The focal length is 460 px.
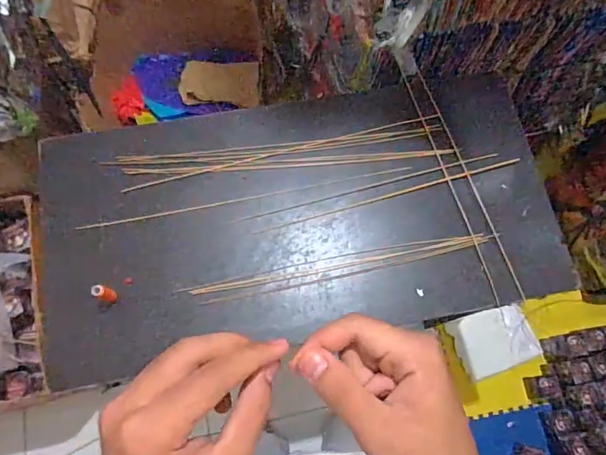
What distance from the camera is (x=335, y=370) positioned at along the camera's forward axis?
10.54 inches

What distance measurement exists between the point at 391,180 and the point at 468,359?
852 mm

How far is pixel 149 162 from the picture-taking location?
30.57 inches

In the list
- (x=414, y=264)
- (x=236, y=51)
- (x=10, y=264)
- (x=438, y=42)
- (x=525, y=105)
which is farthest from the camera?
(x=236, y=51)

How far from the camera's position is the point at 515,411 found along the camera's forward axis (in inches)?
52.65

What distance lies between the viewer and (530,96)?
116.0cm

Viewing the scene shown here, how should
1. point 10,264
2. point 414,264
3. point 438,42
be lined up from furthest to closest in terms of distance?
point 10,264 > point 438,42 > point 414,264

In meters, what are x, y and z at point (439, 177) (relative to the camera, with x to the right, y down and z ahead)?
(0.224, -0.082, 0.756)

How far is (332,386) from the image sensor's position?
26.4 cm

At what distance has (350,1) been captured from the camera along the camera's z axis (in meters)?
0.878

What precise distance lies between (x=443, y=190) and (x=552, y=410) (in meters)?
0.912

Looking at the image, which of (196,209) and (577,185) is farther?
(577,185)

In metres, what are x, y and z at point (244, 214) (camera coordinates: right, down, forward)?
(-0.091, -0.021, 0.721)

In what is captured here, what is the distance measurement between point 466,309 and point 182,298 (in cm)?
42.7

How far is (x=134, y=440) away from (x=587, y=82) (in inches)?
50.61

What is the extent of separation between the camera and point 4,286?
981 mm

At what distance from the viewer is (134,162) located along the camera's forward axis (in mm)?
766

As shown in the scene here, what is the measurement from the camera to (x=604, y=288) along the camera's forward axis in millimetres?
1365

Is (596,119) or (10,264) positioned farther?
(596,119)

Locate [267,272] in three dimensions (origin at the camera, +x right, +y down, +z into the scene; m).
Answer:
(-0.054, 0.069, 0.702)

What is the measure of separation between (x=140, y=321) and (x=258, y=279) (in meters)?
0.182

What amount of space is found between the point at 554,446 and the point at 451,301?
0.861 m

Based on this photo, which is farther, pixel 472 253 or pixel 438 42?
pixel 438 42
